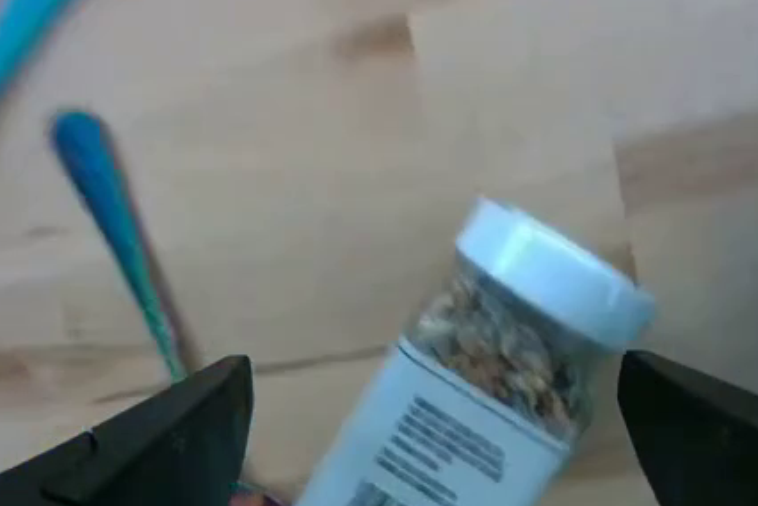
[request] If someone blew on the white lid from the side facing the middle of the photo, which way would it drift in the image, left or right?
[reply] right
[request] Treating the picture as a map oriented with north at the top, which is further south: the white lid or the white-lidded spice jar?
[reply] the white-lidded spice jar
